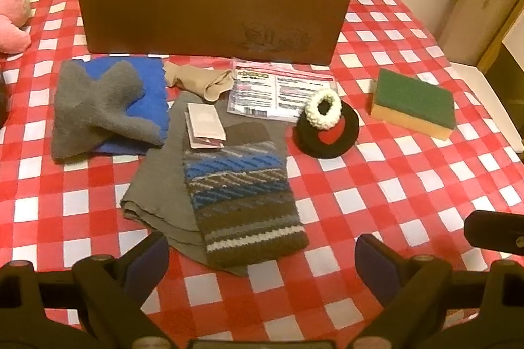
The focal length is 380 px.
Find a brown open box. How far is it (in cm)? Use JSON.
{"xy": [213, 19], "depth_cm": 44.9}
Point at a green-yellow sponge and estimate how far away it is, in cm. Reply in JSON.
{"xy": [413, 100], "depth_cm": 45.0}
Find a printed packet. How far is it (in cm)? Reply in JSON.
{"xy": [279, 92], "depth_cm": 46.4}
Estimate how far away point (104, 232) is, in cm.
32.5
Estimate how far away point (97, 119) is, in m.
0.32
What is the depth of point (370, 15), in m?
0.62
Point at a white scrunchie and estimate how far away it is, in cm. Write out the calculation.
Position in the image: (327, 125)
Edge pixels: (311, 97), (338, 121)
Span in the image = √((338 − 311)² + (121 − 97)²) = 36 px
Physical span ≈ 4.1 cm
Depth = focal length × physical span ÷ span in the image = 380 × 4.1 ÷ 36 = 43.3 cm
